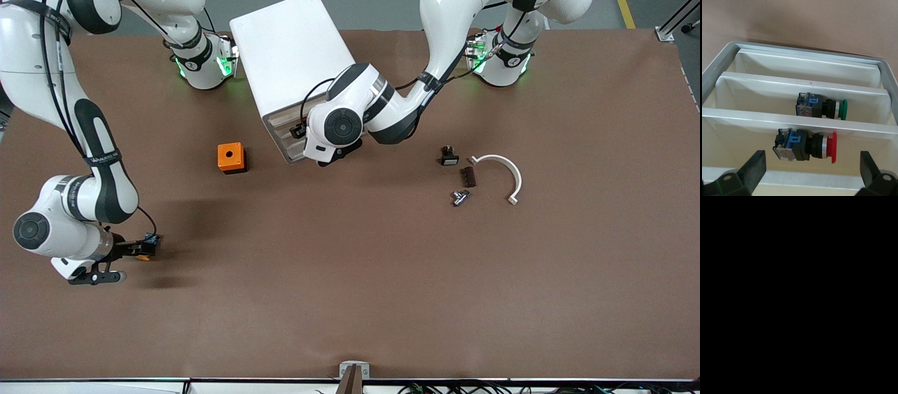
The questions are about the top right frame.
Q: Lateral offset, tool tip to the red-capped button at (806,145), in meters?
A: Left by 0.011 m.
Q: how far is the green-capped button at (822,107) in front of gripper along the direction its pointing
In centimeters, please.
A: Roughly 8.0 cm.
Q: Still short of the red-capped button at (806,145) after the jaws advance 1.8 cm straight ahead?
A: Yes.
